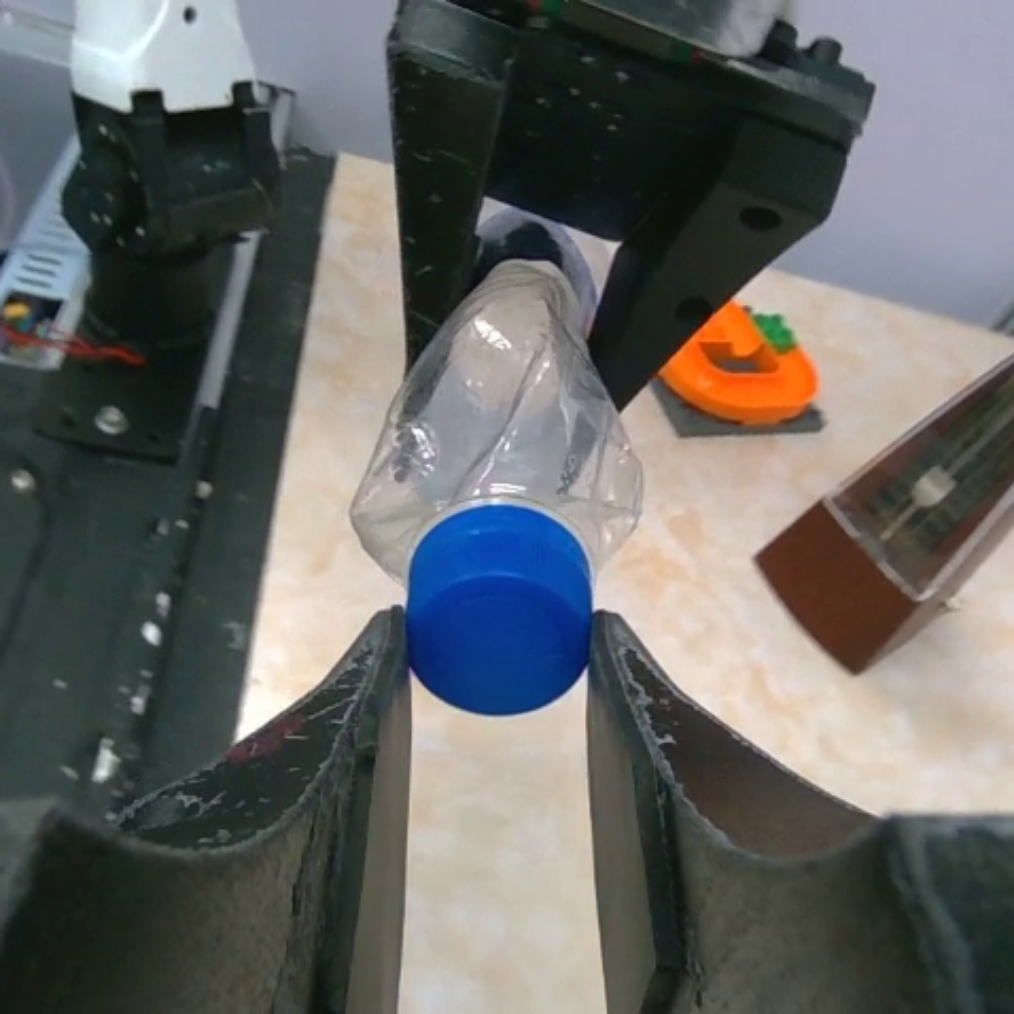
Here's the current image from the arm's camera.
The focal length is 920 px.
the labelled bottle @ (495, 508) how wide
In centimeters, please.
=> 5 cm
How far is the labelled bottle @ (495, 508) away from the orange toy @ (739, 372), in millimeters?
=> 543 mm
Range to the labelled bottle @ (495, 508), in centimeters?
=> 16 cm
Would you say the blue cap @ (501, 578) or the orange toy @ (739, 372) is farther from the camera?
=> the orange toy
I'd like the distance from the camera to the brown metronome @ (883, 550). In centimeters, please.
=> 50 cm
